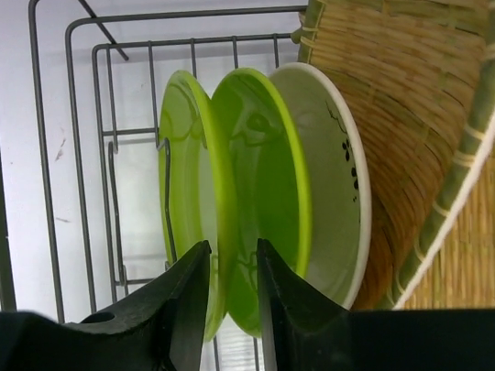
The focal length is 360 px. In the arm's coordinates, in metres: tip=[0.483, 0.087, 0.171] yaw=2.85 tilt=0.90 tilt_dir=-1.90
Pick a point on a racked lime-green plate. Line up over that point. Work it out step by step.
Racked lime-green plate: at (181, 125)
Going straight down, the gripper lands at: (232, 248)
Error right in the image ≈ -0.029 m
Error up in the image ≈ 0.064 m
Image right, in the arm's axes = (cos(yaw), sin(yaw)) = (cos(2.85), sin(2.85)) = (-0.958, 0.287)
Image up, in the arm's axes = (-sin(yaw), cos(yaw)) = (-0.287, -0.958)
Move = error right · image right + error up · image up = -0.029 · (-0.958, 0.287) + 0.064 · (-0.287, -0.958) = (0.009, -0.070) m
Target = tip + move = (0.483, 0.087) + (0.009, -0.070) = (0.492, 0.017) m
Distance to move = √(0.009² + (-0.070)²) = 0.071 m
Lined up before moving (within 0.02 m)? 0.071 ≥ 0.02, so no
